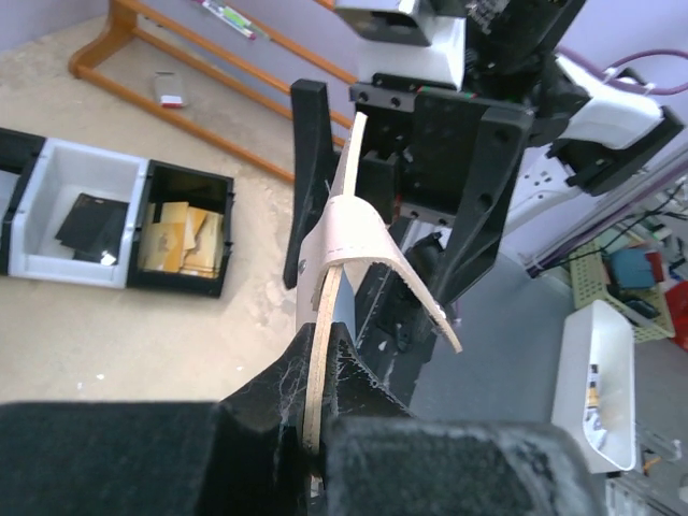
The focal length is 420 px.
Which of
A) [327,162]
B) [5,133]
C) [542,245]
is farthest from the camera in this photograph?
[542,245]

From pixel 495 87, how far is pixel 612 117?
21.9cm

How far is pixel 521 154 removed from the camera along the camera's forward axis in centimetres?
21.1

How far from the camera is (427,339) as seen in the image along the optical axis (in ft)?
2.38

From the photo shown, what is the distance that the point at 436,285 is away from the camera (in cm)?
22.2

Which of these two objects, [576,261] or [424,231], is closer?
[424,231]

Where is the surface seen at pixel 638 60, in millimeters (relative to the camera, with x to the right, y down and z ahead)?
(453, -315, 648)

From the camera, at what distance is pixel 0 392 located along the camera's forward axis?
44.6 centimetres

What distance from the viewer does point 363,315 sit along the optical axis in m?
0.70

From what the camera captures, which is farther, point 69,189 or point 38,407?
point 69,189

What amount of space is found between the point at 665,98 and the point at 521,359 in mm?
504

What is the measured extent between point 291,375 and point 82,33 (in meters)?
0.94

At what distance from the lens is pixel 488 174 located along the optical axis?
0.21 m

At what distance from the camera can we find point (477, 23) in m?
0.25

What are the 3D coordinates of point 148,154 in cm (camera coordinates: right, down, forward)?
(-33.3, -17.8, 68.9)

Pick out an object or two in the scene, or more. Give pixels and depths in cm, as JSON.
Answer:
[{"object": "holder", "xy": [349, 231], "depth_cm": 13.2}, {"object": "tray", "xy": [65, 274], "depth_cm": 50.3}]

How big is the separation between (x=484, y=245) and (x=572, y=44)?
0.61 meters

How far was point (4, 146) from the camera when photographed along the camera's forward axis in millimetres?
540
